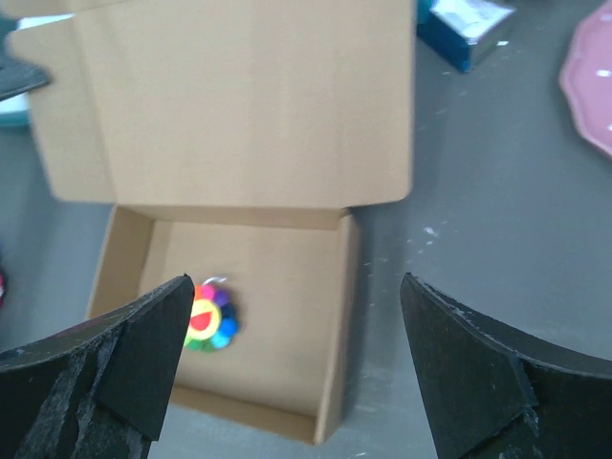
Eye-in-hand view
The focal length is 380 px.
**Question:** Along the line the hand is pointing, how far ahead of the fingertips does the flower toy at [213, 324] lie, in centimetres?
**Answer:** ~8.7 cm

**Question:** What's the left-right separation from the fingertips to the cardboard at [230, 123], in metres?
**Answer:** 0.059 m left

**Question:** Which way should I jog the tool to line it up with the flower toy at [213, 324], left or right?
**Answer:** left

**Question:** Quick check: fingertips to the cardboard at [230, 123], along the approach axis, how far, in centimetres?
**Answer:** ~19.5 cm

